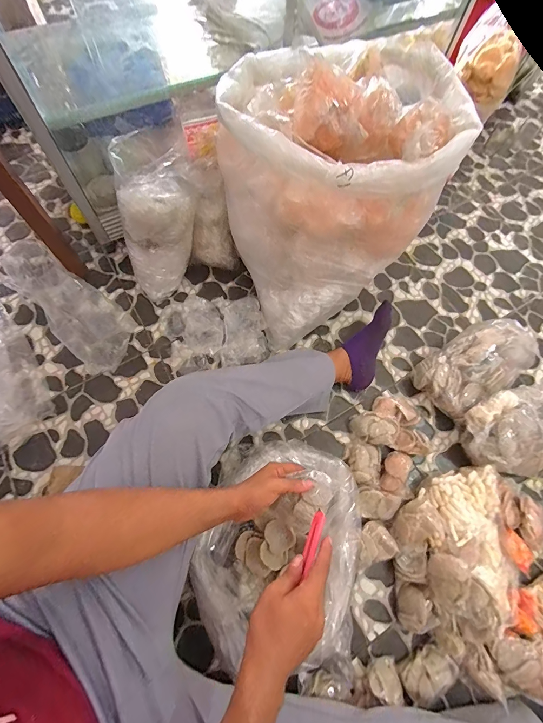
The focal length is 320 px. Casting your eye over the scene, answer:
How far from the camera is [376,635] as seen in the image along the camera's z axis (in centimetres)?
63.9

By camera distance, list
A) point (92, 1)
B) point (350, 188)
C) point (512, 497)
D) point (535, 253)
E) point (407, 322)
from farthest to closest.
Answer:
1. point (92, 1)
2. point (535, 253)
3. point (407, 322)
4. point (512, 497)
5. point (350, 188)

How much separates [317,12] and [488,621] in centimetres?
133.3

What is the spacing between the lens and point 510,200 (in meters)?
1.113

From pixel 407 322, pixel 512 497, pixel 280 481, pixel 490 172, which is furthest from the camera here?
pixel 490 172

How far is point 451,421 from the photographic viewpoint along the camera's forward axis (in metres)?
0.805

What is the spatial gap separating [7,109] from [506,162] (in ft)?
5.920

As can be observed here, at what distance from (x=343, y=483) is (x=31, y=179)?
1300 mm

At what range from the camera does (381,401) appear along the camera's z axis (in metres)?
0.805

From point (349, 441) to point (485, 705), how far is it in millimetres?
524

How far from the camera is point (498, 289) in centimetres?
97.9

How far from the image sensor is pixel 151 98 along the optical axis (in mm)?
710

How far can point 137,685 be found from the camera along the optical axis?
389mm

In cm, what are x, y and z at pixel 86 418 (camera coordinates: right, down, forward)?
(-44.4, 13.7, 76.8)

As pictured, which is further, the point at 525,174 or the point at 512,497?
the point at 525,174

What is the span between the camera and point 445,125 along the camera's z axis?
57.7 centimetres

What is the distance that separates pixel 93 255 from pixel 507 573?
1309 millimetres

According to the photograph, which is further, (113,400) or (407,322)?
(407,322)

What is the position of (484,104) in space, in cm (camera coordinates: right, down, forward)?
(65.5, -79.2, 98.7)

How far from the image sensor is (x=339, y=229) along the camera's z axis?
640 millimetres

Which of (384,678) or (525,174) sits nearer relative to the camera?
(384,678)

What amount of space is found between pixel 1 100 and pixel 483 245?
1675 millimetres

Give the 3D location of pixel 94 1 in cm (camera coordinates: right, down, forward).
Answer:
(-81.4, -166.1, 147.7)
